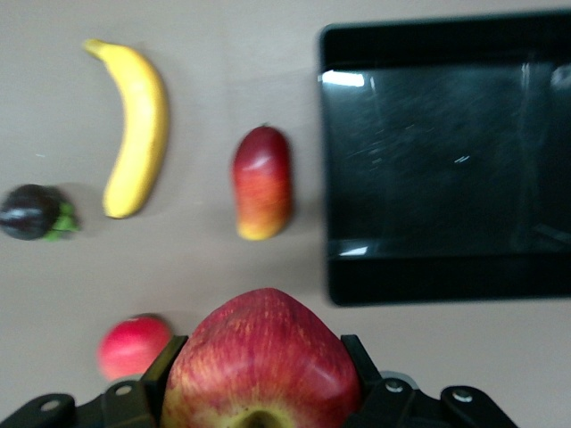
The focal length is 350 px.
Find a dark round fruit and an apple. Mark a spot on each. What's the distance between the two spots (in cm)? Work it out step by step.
Dark round fruit: at (30, 209), depth ≈ 36.4 cm
Apple: at (262, 365), depth ≈ 11.4 cm
Difference in the image plane ≈ 27.2 cm
Depth difference = 36.4 - 11.4 = 25.0 cm
Distance = √(difference in the image plane² + depth difference²) = √(27.2² + 25.0²) = 36.9 cm
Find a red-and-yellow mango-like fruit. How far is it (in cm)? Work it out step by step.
Location: (262, 162)
Edge pixels: (259, 127), (264, 239)
Apparent span = √((264 - 259)² + (239 - 127)²) = 112 px
Physical span ≈ 11.6 cm
Distance = focal length · physical span / apparent span = 350 · 11.6 / 112 = 36.2 cm
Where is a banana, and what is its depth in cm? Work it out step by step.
Location: (136, 76)
Edge pixels: (122, 45), (141, 207)
Apparent span = √((141 - 122)² + (207 - 45)²) = 163 px
Physical span ≈ 17.1 cm
Distance = focal length · physical span / apparent span = 350 · 17.1 / 163 = 36.7 cm
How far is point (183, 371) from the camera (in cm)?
11.6
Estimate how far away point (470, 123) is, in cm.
37.1
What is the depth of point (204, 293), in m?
0.430
